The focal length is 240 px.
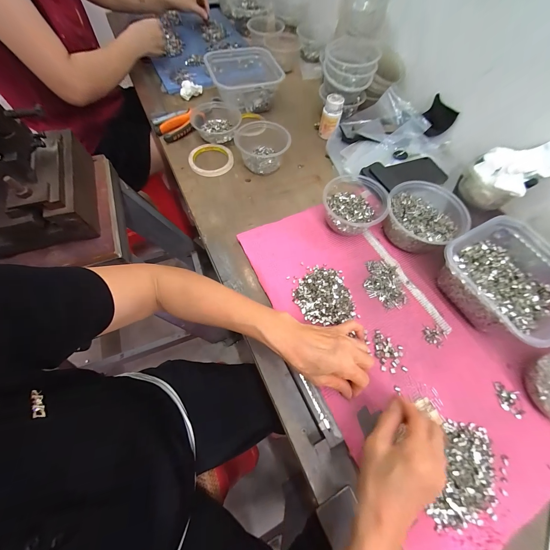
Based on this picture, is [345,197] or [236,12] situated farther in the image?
[236,12]

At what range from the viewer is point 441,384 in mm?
342

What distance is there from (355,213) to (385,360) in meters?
0.257

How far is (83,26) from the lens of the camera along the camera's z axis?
2.077ft

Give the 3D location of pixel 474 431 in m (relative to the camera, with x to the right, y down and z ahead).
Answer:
(0.266, 0.208, 0.315)

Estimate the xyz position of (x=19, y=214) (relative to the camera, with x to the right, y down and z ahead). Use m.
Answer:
(-0.426, -0.100, 0.394)

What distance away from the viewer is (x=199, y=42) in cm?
76.8

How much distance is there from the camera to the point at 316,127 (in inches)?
23.67

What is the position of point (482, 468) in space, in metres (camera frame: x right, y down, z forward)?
(0.257, 0.238, 0.292)

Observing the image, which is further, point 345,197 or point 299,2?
point 299,2

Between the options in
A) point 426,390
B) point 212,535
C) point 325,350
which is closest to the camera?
point 325,350

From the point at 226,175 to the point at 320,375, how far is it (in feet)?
1.455

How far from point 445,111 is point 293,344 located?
65.6cm

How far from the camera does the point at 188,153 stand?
533 mm

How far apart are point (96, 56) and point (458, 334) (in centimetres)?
94.2

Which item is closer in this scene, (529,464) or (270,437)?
(529,464)

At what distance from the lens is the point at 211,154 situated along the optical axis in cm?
54.6

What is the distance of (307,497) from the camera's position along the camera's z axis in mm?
716

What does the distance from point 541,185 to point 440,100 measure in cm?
29.2

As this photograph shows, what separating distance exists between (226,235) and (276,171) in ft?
0.660

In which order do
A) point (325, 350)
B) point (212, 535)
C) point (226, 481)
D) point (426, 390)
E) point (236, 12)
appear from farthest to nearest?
point (236, 12) > point (226, 481) > point (212, 535) > point (426, 390) > point (325, 350)

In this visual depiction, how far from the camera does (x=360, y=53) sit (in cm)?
54.7

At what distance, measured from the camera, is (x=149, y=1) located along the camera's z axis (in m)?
0.745
